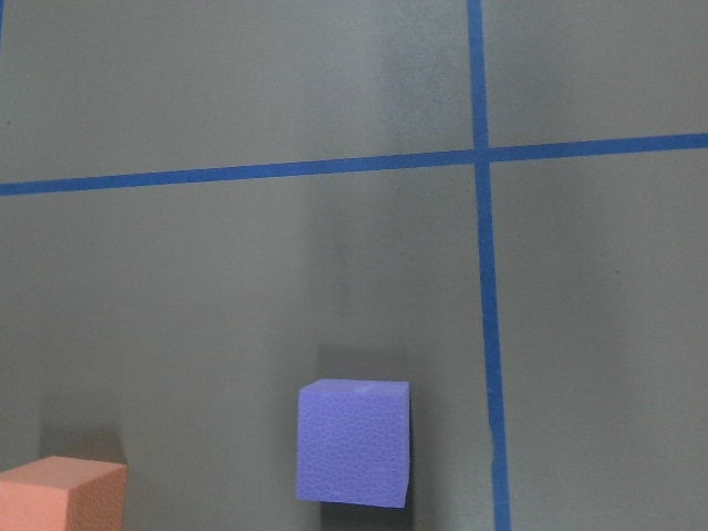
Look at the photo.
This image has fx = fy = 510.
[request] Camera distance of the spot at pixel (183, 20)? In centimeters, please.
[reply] ~41 cm
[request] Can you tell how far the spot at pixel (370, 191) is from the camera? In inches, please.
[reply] ~14 in
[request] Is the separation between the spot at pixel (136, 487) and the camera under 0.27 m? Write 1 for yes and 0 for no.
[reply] 0
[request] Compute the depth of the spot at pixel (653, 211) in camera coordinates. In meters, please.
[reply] ~0.33 m
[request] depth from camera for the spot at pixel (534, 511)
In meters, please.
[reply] ~0.32 m
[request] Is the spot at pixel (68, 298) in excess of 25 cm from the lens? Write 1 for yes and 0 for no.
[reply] 1
